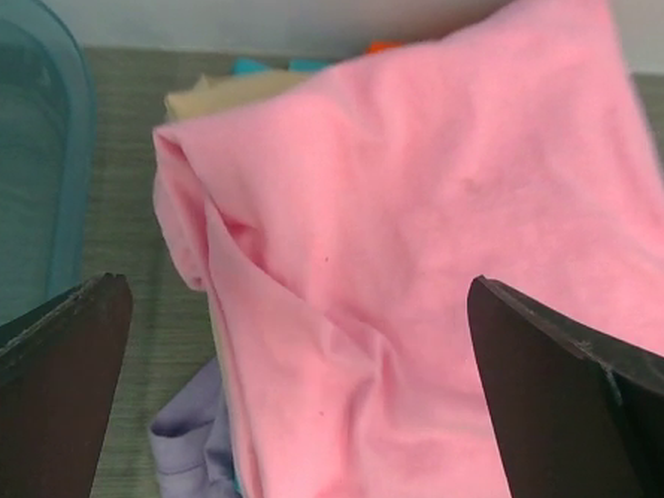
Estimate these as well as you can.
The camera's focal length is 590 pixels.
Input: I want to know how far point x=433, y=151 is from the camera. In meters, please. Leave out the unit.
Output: 0.242
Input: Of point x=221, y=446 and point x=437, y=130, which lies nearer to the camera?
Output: point x=437, y=130
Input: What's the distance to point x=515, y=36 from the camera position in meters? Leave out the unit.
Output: 0.249
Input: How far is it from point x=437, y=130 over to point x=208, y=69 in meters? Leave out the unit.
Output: 0.176
